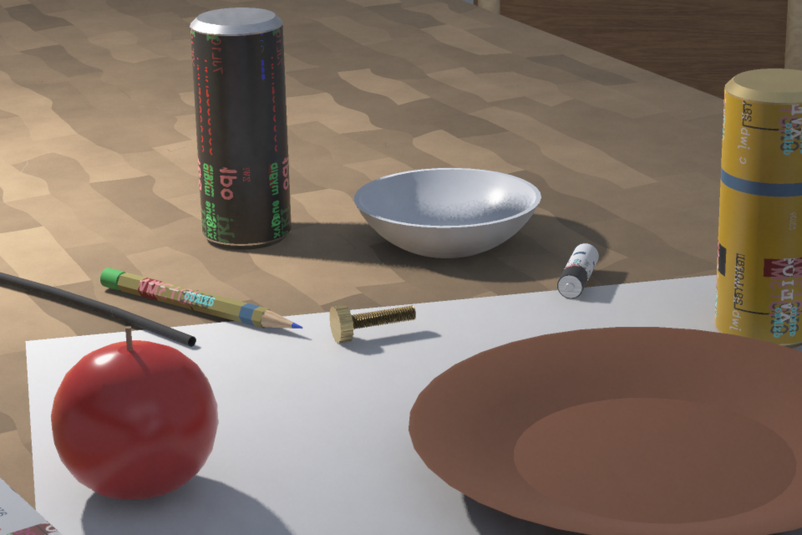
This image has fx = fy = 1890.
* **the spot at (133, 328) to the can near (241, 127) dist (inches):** 6
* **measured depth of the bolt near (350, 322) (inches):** 38
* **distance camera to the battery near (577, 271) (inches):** 40
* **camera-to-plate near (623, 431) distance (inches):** 34
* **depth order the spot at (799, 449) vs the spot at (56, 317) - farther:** spot at (56, 317)
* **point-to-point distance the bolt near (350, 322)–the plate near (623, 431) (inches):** 7
